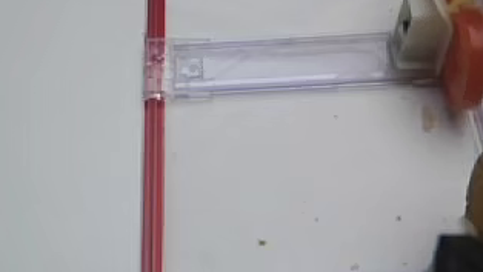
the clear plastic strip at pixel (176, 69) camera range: 0.407 m
